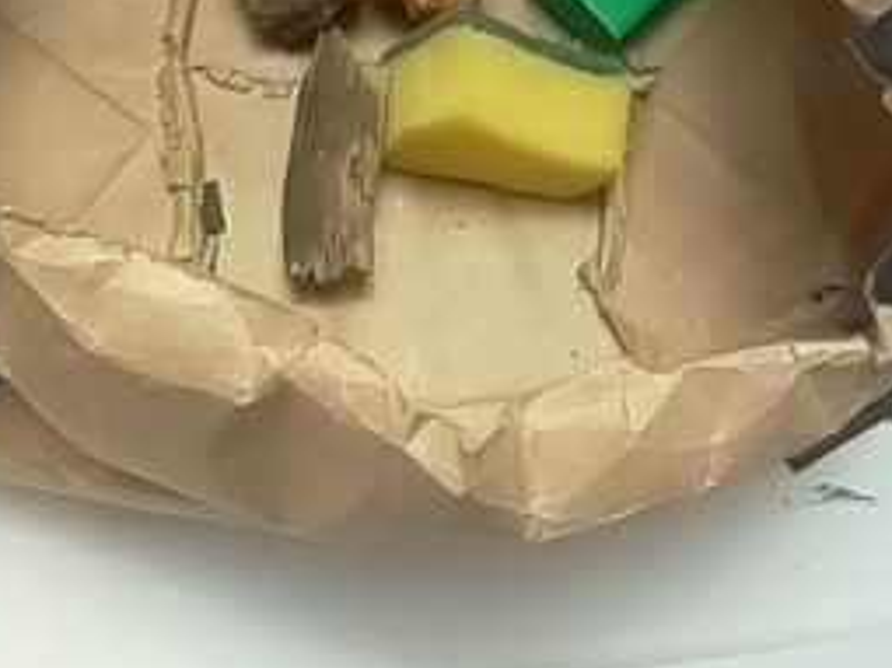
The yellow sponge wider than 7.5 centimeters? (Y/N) N
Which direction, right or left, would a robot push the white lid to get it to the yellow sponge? right
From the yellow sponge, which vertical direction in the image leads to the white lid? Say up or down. down
